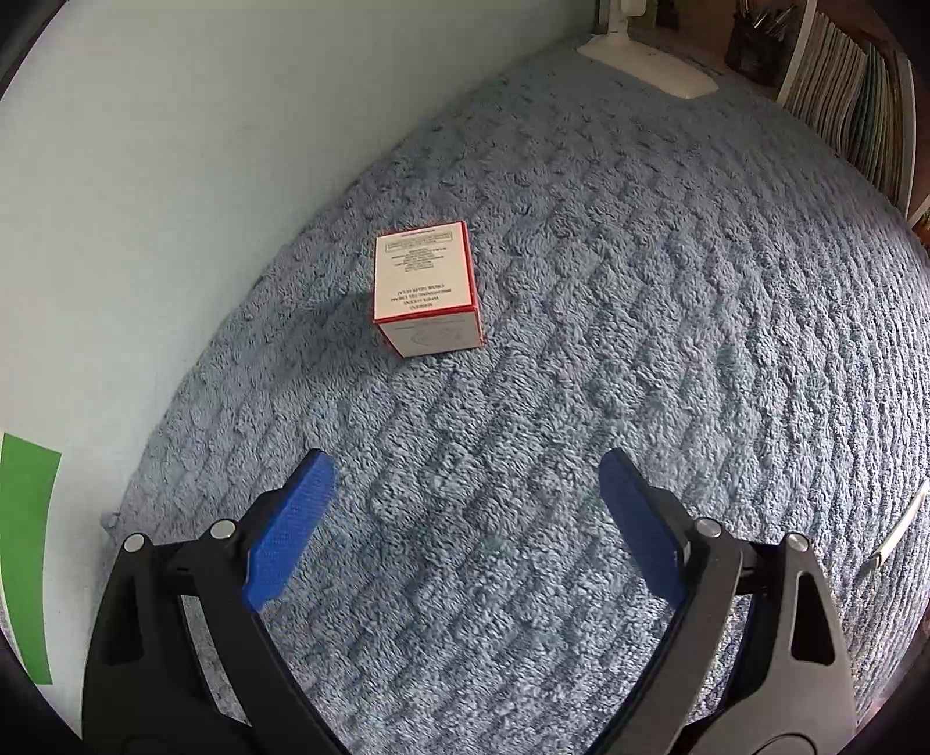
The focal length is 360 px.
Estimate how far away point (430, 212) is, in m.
0.218
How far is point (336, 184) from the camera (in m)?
0.230
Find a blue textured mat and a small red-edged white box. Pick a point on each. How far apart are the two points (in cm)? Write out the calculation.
Blue textured mat: pixel (669, 326), depth: about 16.4 cm
Small red-edged white box: pixel (428, 288), depth: about 14.2 cm
Gap across the image: about 12.1 cm
Depth gap = 16.4 - 14.2 = 2.2 cm
Distance = sqrt(gap across the image^2 + depth gap^2) = sqrt(12.1^2 + 2.2^2) = 12.3 cm
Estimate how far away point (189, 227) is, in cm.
15.0
